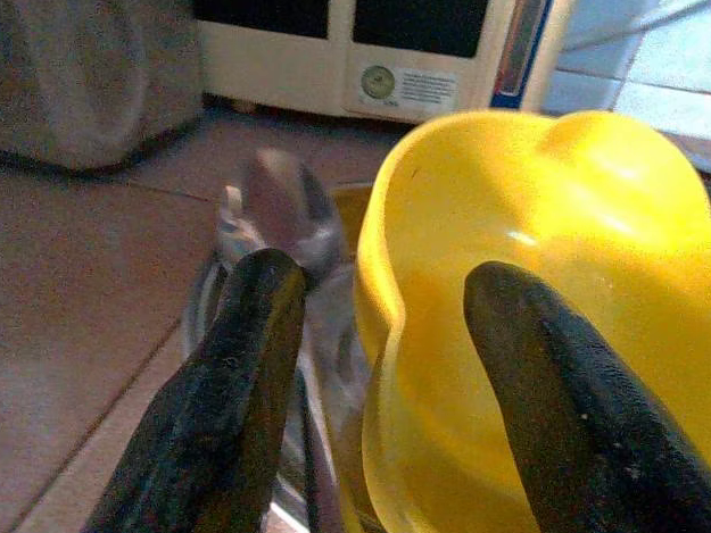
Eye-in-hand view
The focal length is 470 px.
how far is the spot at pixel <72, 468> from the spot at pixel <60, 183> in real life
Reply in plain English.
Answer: The estimated distance from the spot at pixel <72, 468> to the spot at pixel <60, 183> is 17.0 cm.
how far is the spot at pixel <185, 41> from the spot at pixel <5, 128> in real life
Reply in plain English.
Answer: The estimated distance from the spot at pixel <185, 41> to the spot at pixel <5, 128> is 10.2 cm.
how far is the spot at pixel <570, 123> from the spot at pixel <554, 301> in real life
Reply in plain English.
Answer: The estimated distance from the spot at pixel <570, 123> to the spot at pixel <554, 301> is 10.4 cm.
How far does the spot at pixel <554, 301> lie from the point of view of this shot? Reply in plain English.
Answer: The camera sees the spot at pixel <554, 301> at a depth of 8.2 cm.
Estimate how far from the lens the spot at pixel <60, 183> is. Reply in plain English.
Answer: Judging by eye, the spot at pixel <60, 183> is 24.1 cm from the camera.
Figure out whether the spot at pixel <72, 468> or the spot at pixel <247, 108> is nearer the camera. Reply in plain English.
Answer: Comparing the spot at pixel <247, 108> with the spot at pixel <72, 468>, the nearer to the camera is the spot at pixel <72, 468>.
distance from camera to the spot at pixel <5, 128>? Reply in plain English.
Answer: Along the camera's viewing axis, the spot at pixel <5, 128> is 22.2 cm out.
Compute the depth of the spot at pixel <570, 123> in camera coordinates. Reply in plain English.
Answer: The spot at pixel <570, 123> has a depth from the camera of 15.9 cm.
